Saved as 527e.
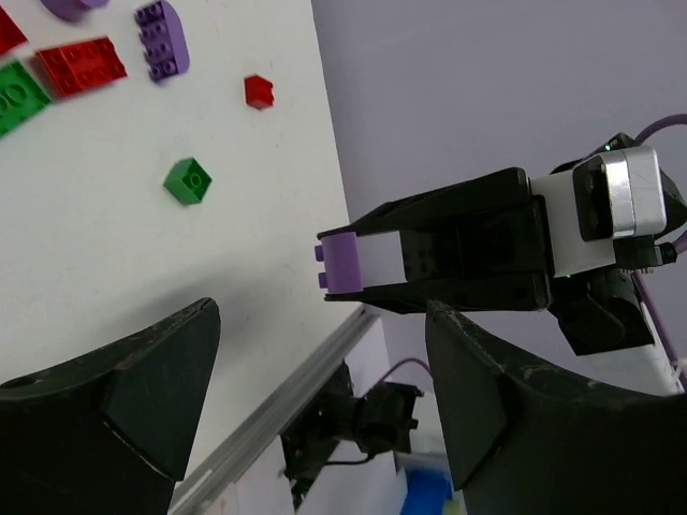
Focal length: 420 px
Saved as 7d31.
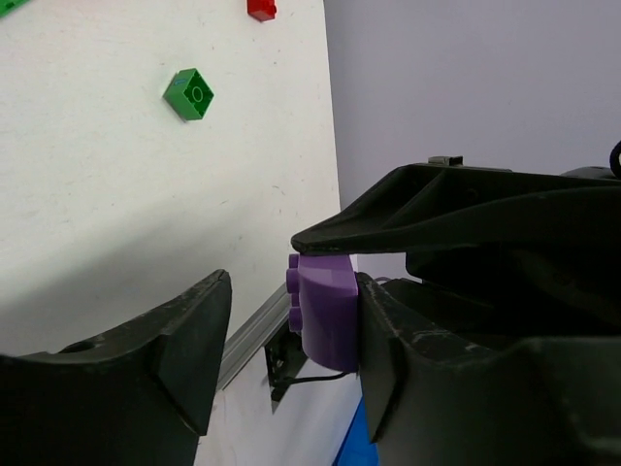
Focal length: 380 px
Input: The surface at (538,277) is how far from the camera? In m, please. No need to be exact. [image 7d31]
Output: 0.15
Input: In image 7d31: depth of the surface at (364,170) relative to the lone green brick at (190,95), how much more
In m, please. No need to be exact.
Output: 0.42
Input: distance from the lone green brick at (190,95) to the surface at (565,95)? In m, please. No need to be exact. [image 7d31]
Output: 0.57
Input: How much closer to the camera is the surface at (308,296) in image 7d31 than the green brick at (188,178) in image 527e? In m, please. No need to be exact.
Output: 0.27
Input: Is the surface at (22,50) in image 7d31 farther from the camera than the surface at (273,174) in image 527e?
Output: No.
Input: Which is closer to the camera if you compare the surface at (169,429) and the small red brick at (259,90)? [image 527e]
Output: surface at (169,429)
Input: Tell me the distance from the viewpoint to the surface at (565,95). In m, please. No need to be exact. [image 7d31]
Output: 0.58
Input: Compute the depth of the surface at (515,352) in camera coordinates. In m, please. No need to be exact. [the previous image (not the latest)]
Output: 0.09
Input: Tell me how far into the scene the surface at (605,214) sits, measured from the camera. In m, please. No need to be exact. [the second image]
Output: 0.12
